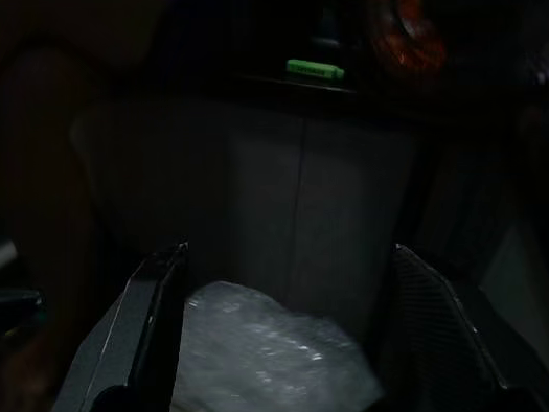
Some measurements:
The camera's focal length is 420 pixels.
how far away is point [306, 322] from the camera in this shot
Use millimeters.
778 millimeters
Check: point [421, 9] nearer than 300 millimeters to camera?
no
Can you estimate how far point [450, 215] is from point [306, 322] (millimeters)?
315 millimeters
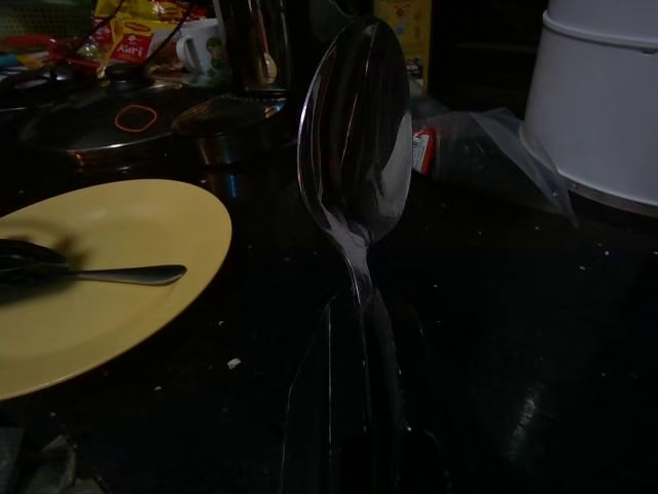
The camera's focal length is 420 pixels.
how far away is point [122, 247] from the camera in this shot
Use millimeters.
309 millimeters
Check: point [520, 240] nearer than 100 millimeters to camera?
no
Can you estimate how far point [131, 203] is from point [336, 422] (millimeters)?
335 millimeters
